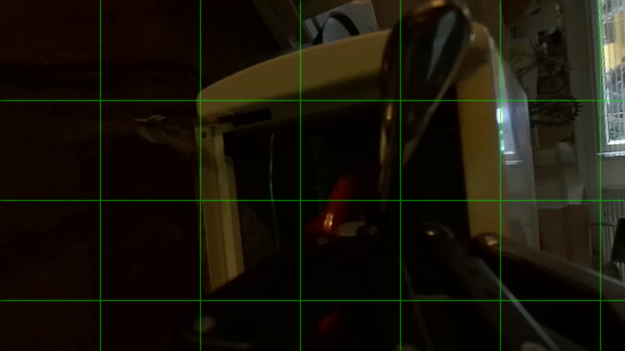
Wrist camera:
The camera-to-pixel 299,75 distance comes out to 193 mm.
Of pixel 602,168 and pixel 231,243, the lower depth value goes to pixel 231,243.
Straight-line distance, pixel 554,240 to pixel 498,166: 1620 mm.
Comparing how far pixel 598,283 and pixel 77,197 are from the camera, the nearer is pixel 598,283.
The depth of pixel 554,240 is 1473 mm.
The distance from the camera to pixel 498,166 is 154 mm.
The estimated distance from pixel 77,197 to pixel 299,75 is 139 mm.
